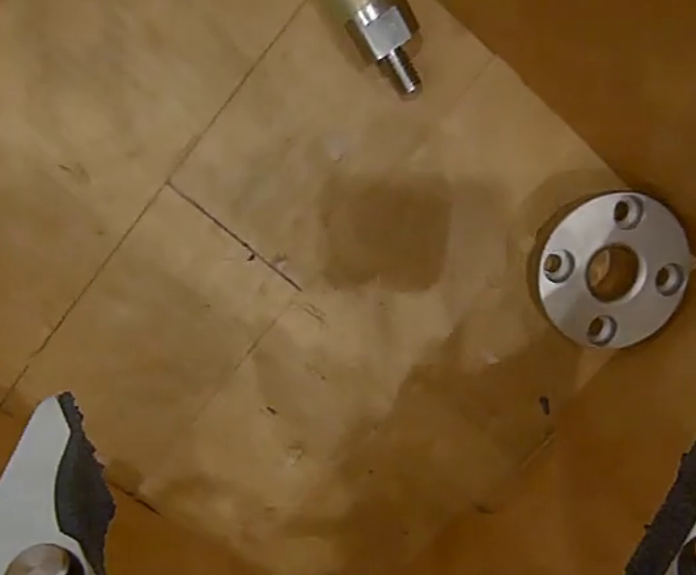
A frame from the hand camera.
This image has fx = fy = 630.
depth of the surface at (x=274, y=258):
244 millimeters
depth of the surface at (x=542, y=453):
249 millimeters
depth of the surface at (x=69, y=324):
248 millimeters
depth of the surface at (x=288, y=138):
237 millimeters
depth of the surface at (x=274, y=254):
244 millimeters
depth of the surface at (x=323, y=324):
249 millimeters
